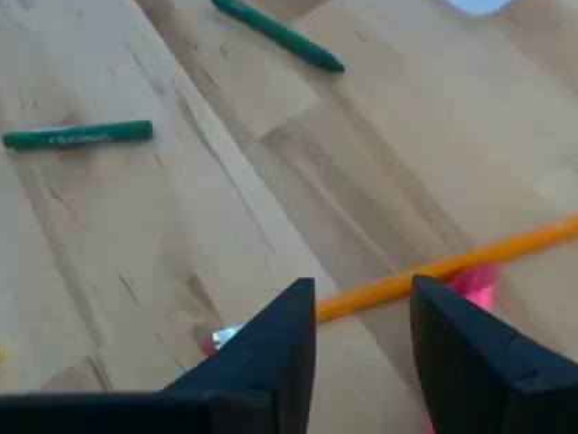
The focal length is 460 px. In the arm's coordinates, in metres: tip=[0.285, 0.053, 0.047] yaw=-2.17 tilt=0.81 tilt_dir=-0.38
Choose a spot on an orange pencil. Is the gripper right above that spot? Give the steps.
Orange pencil: at (388, 290)
Where the gripper would land: (385, 339)
Offset right in the picture ≈ 0.002 m
Offset up in the picture ≈ 0.017 m
Picture right, in the arm's axes = (cos(yaw), sin(yaw)) = (cos(-2.17), sin(-2.17)) = (-0.564, -0.826)
Picture up, in the arm's axes = (-sin(yaw), cos(yaw)) = (0.826, -0.564)
Move = offset right · picture right + offset up · picture up = 0.002 · (-0.564, -0.826) + 0.017 · (0.826, -0.564) = (0.013, -0.011) m
New position = tip + move = (0.285, 0.053) + (0.013, -0.011) = (0.298, 0.042) m
Length of the move = √(0.013² + (-0.011)²) = 0.017 m
Lined up (within 0.02 m)? 0.017 < 0.02, so yes
